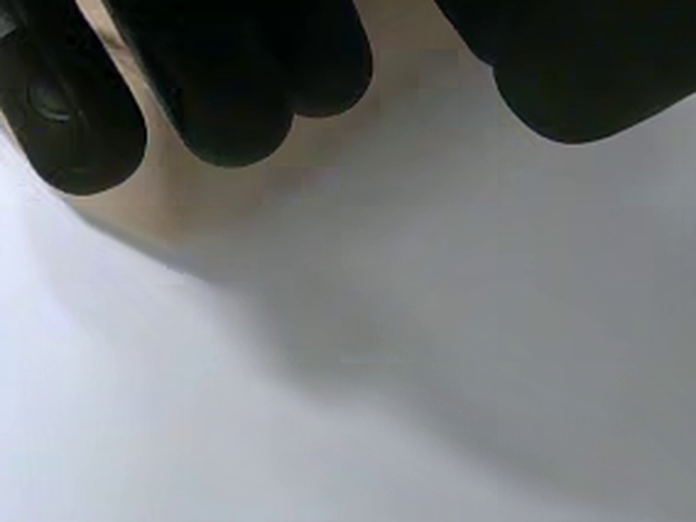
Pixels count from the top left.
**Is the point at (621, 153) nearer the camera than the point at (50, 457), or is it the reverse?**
Should be the point at (621, 153).

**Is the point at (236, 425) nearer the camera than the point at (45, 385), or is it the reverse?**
Should be the point at (236, 425).

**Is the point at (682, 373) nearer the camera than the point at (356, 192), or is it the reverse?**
Should be the point at (682, 373).

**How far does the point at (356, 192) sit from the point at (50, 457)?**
approx 8.6cm

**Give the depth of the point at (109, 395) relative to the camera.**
Depth: 19.8cm.

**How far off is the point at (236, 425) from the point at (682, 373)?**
I'd say 8.0cm.

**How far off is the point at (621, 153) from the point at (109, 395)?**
About 11.2cm apart.

